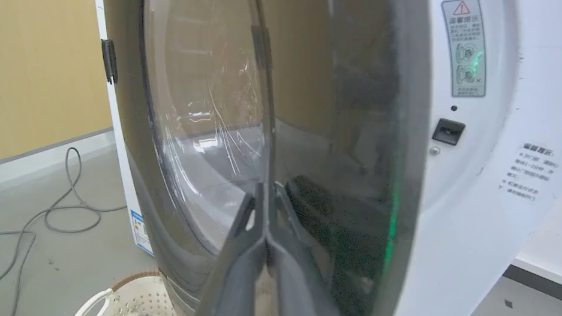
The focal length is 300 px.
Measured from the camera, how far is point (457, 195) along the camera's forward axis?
0.29 meters

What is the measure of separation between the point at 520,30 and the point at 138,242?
737 millimetres

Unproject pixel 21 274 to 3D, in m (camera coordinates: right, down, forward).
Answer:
(-0.580, 0.261, 0.592)

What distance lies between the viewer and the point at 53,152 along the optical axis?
3.170ft

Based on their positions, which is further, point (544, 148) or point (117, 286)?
point (117, 286)

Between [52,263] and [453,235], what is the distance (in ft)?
2.62

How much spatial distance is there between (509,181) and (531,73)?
0.09m

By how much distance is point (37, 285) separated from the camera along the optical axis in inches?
22.73

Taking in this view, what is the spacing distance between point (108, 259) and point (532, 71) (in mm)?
809

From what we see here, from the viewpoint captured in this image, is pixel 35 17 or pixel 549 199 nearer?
pixel 549 199

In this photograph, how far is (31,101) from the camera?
860 millimetres

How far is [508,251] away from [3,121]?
1.19 m

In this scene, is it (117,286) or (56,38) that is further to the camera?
(56,38)

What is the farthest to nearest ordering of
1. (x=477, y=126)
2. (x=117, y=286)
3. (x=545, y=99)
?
(x=117, y=286) > (x=477, y=126) > (x=545, y=99)

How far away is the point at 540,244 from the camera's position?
733 millimetres

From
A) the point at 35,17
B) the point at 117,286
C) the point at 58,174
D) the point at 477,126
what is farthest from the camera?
the point at 58,174

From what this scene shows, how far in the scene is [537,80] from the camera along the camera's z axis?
9.11 inches

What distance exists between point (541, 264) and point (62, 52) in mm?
1485

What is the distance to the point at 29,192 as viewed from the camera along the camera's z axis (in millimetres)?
841

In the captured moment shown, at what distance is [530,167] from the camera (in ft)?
0.83

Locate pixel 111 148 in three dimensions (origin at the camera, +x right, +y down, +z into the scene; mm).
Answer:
(-680, -39, 1137)

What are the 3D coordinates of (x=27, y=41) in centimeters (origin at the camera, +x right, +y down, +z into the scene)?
(-73.5, -34.1, 80.4)

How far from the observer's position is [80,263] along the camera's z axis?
2.120 ft
